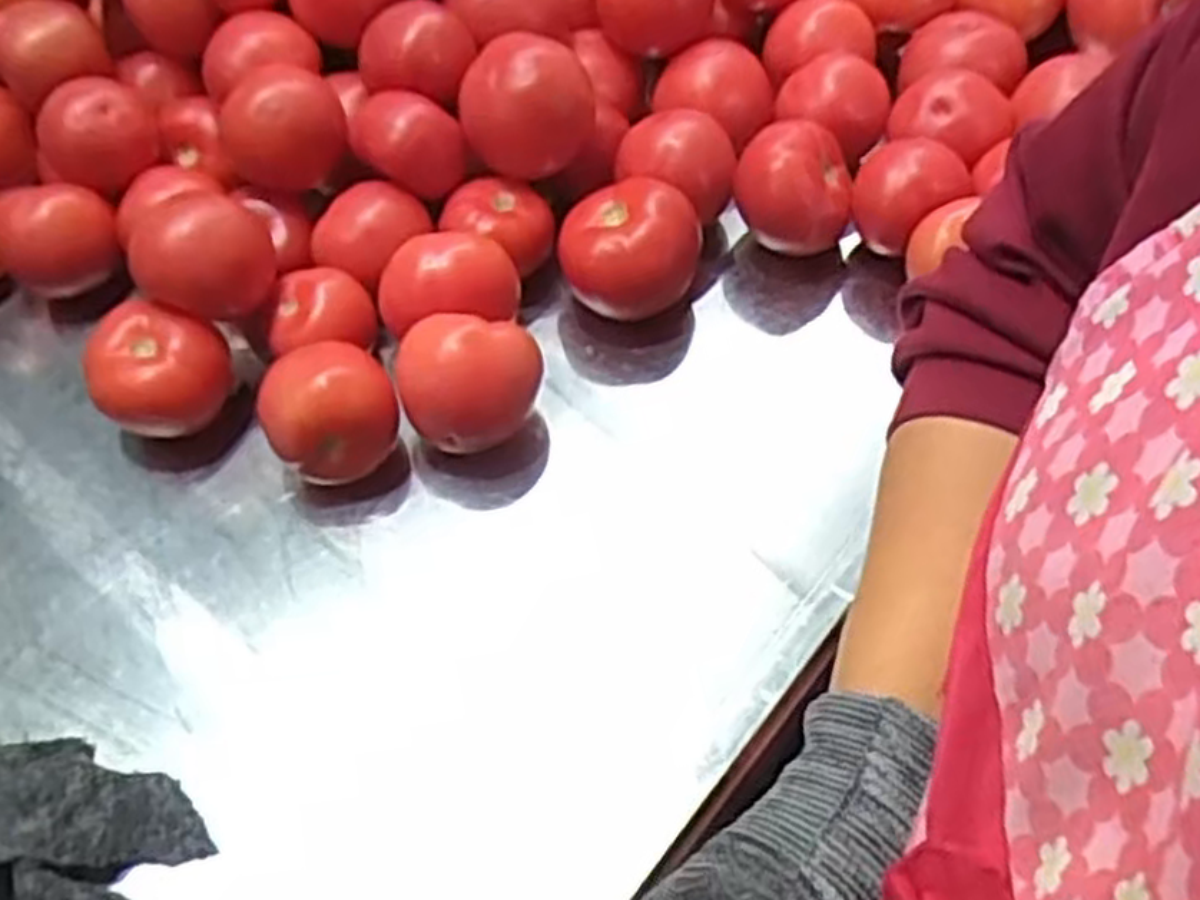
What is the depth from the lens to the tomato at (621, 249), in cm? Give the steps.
Opposite edges: (557, 249), (702, 249)
Physical size parallel to the image plane ≈ 8.1 cm
Apparent size = 702 − 557 = 145 px
Focal length ≈ 1080 px
Distance from the camera = focal length × physical size ÷ apparent size = 1080 × 8.1 ÷ 145 = 60.3 cm
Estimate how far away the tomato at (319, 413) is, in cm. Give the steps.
Opposite edges: (257, 413), (399, 413)
Physical size parallel to the image plane ≈ 7.3 cm
Apparent size = 399 − 257 = 142 px
Distance from the camera = focal length × physical size ÷ apparent size = 1080 × 7.3 ÷ 142 = 55.5 cm
